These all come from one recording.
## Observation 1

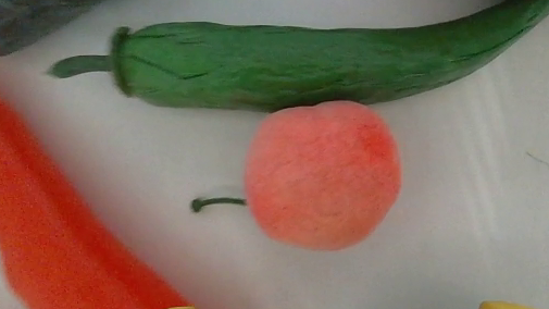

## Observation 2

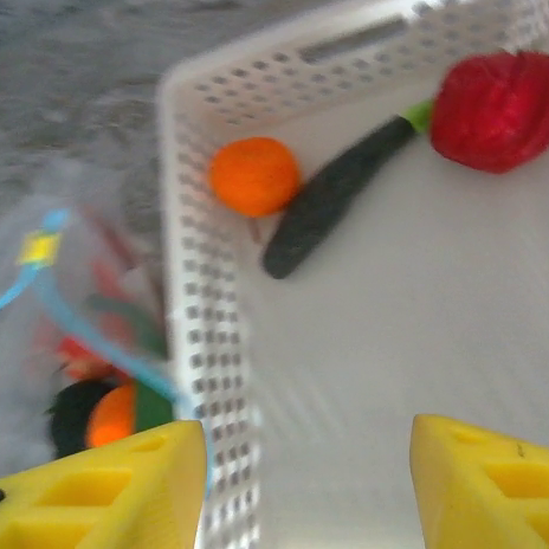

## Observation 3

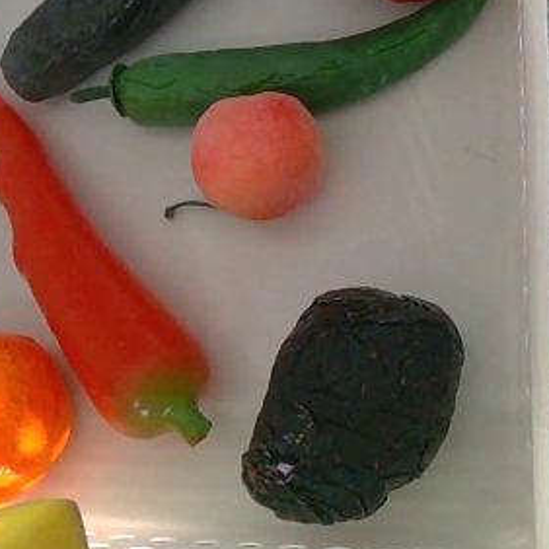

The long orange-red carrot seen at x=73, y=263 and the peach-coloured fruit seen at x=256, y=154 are 8.1 centimeters apart.
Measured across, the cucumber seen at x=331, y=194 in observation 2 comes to 3.0 centimeters.
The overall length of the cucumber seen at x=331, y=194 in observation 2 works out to 14.8 centimeters.
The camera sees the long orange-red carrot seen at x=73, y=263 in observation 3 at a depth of 27.2 centimeters.
